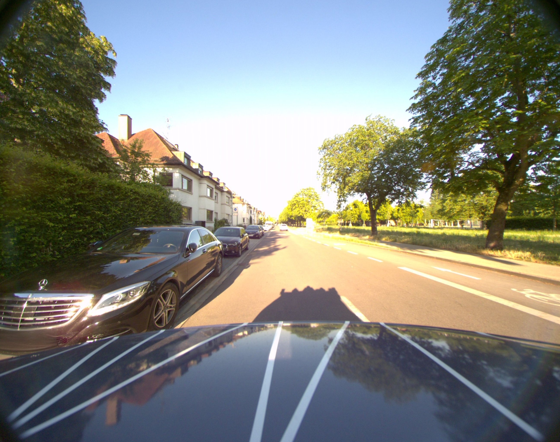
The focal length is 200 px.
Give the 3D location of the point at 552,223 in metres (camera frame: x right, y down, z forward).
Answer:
(39.15, 0.02, 28.33)

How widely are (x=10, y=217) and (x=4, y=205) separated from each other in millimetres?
315

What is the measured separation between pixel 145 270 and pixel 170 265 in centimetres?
44

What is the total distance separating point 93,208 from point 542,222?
50.7 meters

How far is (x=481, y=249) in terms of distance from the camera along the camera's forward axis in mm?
8892

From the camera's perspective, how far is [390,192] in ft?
51.1

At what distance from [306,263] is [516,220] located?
1784 inches

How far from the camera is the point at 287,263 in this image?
8250 mm

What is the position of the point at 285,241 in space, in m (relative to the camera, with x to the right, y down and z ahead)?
(0.41, 1.71, 18.03)

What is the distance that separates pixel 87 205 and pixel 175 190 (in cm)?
1290

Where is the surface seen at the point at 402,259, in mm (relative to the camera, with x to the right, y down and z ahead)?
(5141, 1539, 8341)

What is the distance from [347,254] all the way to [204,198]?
1852 cm

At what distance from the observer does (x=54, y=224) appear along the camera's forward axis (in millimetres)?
5105

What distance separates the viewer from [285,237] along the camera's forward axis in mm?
24047

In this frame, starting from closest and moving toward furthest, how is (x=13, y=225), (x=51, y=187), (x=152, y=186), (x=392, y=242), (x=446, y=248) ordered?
(x=13, y=225)
(x=51, y=187)
(x=446, y=248)
(x=152, y=186)
(x=392, y=242)

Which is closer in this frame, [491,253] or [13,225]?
[13,225]

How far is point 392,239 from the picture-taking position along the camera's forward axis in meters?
14.9

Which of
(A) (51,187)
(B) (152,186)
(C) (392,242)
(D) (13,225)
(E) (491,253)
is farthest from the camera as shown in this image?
(C) (392,242)

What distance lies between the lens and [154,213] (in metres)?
9.24

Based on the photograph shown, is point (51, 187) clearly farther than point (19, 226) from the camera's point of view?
Yes

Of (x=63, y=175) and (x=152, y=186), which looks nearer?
(x=63, y=175)

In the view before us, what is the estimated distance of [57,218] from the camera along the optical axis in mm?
5202

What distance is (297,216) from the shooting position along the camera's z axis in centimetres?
6739
